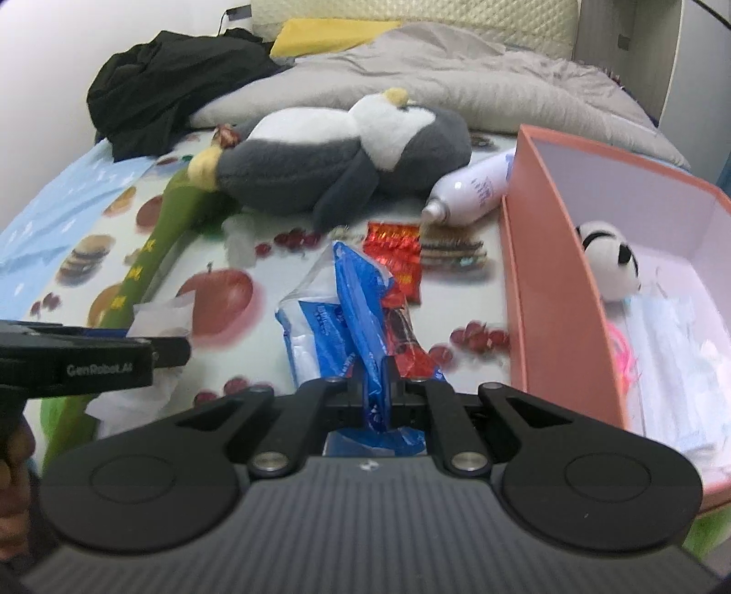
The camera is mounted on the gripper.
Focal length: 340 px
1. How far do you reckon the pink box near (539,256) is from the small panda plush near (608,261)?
3.7 inches
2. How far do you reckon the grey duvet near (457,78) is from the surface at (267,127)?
16.2 inches
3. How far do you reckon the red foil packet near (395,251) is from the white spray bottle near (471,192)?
4.1 inches
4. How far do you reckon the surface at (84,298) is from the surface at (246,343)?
9.2 inches
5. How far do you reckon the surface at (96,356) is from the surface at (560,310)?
8.7 inches
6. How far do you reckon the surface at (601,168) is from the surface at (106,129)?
36.2 inches
